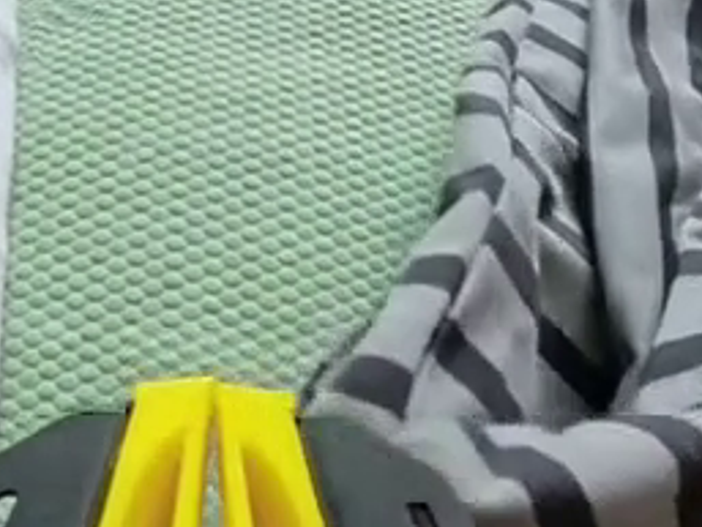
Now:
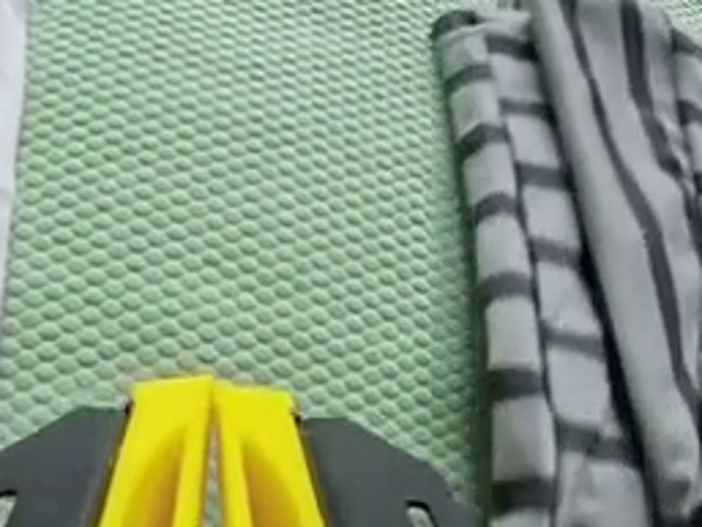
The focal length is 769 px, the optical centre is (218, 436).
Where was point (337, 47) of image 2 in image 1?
[336, 71]
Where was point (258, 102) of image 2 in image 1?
[254, 136]
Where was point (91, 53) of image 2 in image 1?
[83, 99]
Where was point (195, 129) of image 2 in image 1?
[189, 170]
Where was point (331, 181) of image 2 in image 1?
[333, 213]
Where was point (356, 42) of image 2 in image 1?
[356, 63]
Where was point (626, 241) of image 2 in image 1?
moved
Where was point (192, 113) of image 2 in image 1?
[186, 153]
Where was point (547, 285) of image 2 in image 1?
moved
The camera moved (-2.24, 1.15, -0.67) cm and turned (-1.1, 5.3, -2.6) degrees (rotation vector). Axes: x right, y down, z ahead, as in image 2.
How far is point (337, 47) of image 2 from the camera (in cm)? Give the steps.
Same point in image 1: (336, 71)
Lens distortion: too large to triangulate
Estimated depth ≈ 29.8 cm
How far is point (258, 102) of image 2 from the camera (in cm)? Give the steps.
Same point in image 1: (254, 136)
Lens distortion: too large to triangulate
Estimated depth ≈ 28.2 cm
